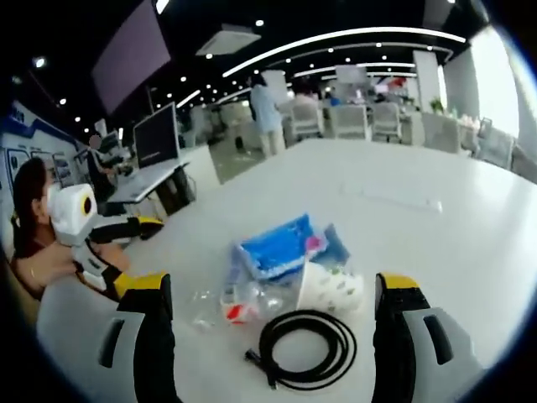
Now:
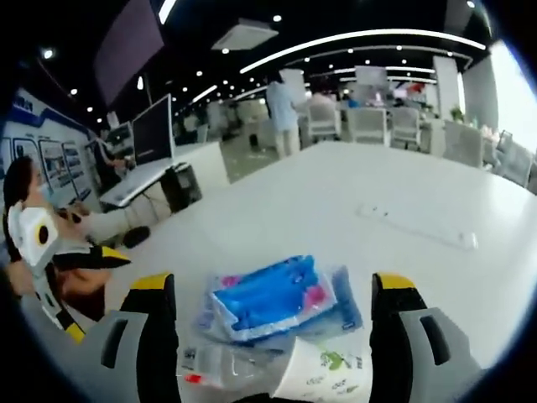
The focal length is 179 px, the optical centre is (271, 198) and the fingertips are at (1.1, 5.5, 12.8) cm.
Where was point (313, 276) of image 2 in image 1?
[309, 229]
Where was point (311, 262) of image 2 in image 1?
[307, 218]
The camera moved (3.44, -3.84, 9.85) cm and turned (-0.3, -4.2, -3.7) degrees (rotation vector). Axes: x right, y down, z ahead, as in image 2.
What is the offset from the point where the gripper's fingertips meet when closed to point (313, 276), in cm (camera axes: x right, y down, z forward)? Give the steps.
In image 1: (309, 229)
Lens distortion: too large to triangulate
Depth ~ 20.6 cm
Right of the camera ~ 5.2 cm
Down from the camera ~ 9.8 cm
Offset = (right, down, depth) - fingertips = (5.2, 9.8, 20.6) - (1.1, 5.5, 12.8) = (4.1, 4.3, 7.8) cm
Between the fingers? no
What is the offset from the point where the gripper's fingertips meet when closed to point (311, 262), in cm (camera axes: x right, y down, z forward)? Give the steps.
In image 1: (307, 218)
Lens distortion: too large to triangulate
Depth ~ 20.5 cm
Right of the camera ~ 4.9 cm
Down from the camera ~ 7.8 cm
Offset = (right, down, depth) - fingertips = (4.9, 7.8, 20.5) - (1.1, 5.5, 12.8) = (3.8, 2.3, 7.7) cm
Between the fingers? no
